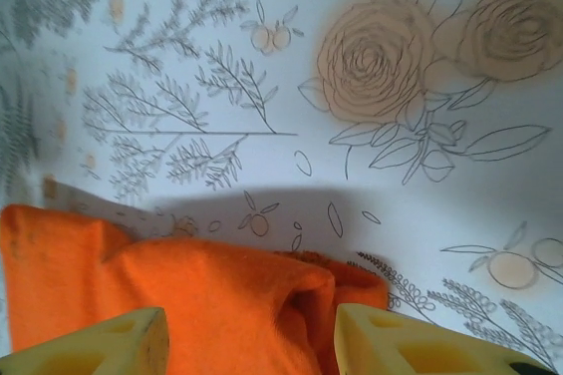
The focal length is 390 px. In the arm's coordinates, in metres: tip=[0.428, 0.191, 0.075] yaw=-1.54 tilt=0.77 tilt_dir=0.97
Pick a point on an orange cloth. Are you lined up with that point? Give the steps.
Orange cloth: pixel (249, 310)
Where the gripper would land if lowered straight down: (320, 287)
Gap right in the picture ≈ -0.020 m
Gap up in the picture ≈ -0.008 m
Picture right, in the arm's axes = (cos(yaw), sin(yaw)) = (cos(-1.54), sin(-1.54)) = (0.031, -1.000)
Picture up, in the arm's axes = (-sin(yaw), cos(yaw)) = (1.000, 0.031)
Move = gap right × picture right + gap up × picture up = -0.020 × (0.031, -1.000) + (-0.008) × (1.000, 0.031) = (-0.009, 0.020) m
Goal = tip + move = (0.428, 0.191) + (-0.009, 0.020) = (0.419, 0.211) m
Length of the move = √((-0.009)² + 0.020²) = 0.022 m
Lined up (within 0.02 m)? 0.022 ≥ 0.02, so no
